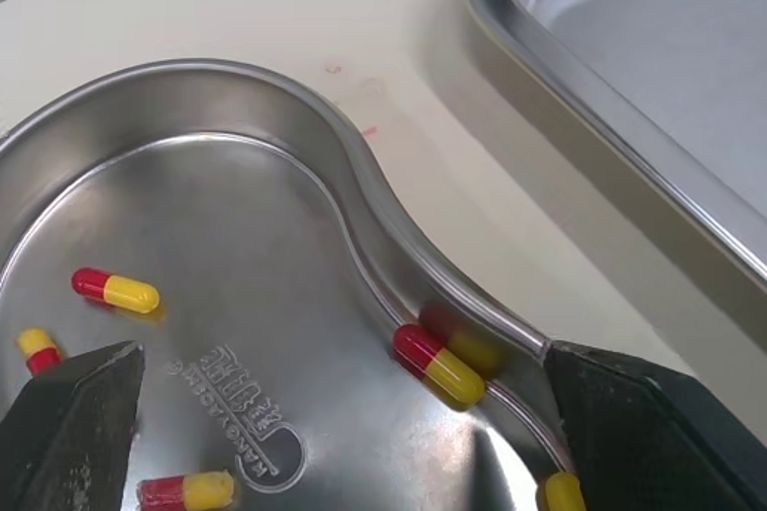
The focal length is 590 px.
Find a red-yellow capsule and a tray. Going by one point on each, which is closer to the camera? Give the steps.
Red-yellow capsule: pixel (421, 352), depth: about 12.5 cm
Tray: pixel (570, 18), depth: about 18.0 cm
Comparison: 12.5 < 18.0
Closer to the camera: red-yellow capsule
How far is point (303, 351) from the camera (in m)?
0.14
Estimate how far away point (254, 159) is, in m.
0.16
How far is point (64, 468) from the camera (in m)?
0.07
